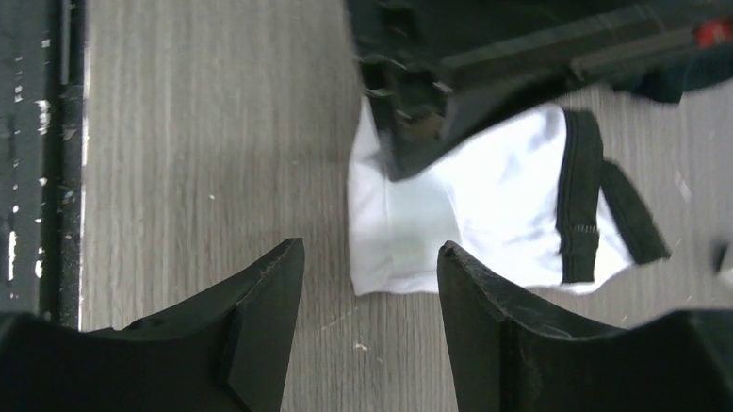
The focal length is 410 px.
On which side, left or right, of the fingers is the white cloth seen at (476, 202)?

For the white cloth seen at (476, 202), it's right.

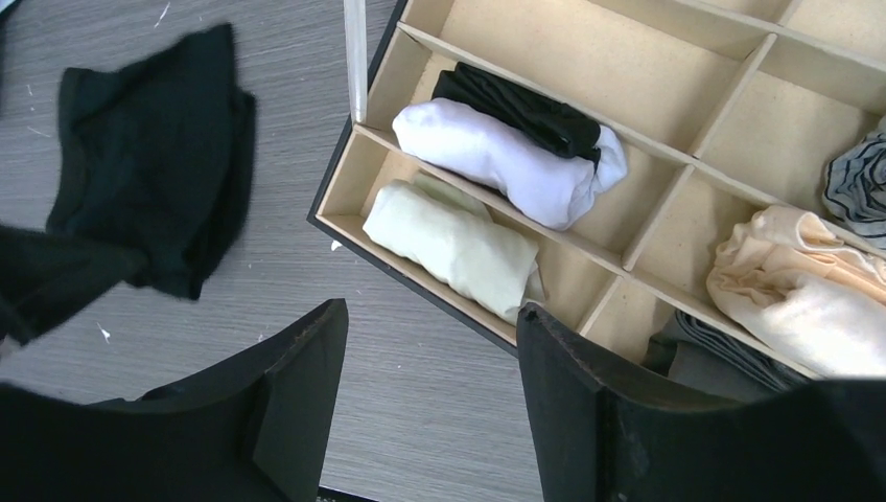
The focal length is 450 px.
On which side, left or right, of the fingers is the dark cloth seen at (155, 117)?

For the dark cloth seen at (155, 117), it's left.

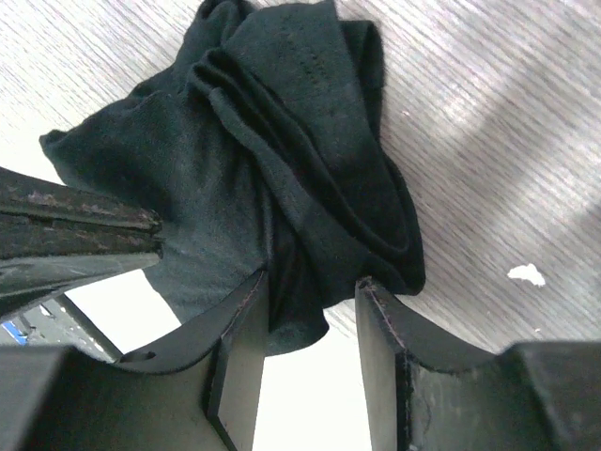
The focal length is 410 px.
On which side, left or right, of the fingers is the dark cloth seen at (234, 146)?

For the dark cloth seen at (234, 146), it's left.

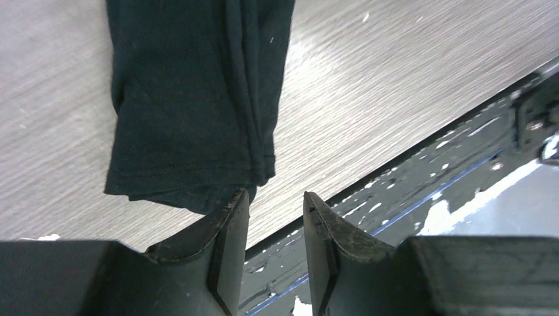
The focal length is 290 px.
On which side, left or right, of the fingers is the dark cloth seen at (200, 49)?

For the dark cloth seen at (200, 49), it's left.

